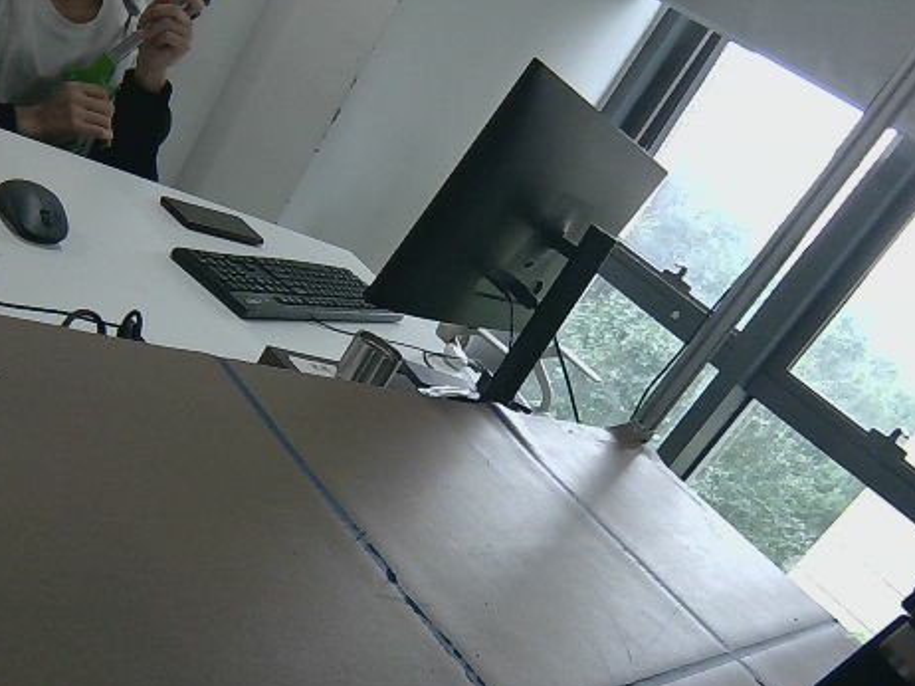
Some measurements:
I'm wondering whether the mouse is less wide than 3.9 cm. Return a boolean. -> false
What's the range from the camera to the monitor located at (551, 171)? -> 110.9 cm, roughly.
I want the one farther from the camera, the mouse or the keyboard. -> It would be the keyboard.
